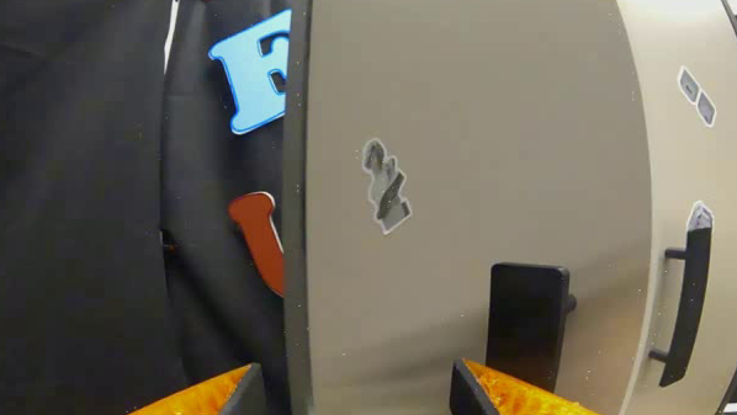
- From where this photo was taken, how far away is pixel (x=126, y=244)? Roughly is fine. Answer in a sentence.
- In camera coordinates, pixel (x=126, y=244) has a depth of 0.77 meters.
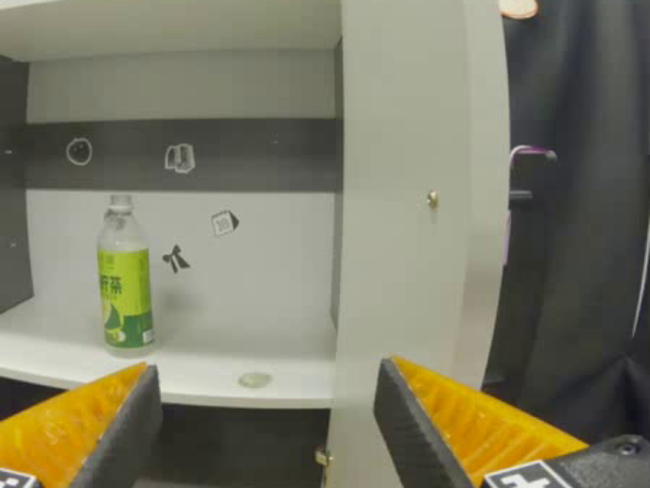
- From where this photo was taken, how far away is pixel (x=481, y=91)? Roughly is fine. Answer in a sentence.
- In camera coordinates, pixel (x=481, y=91) has a depth of 0.15 meters.
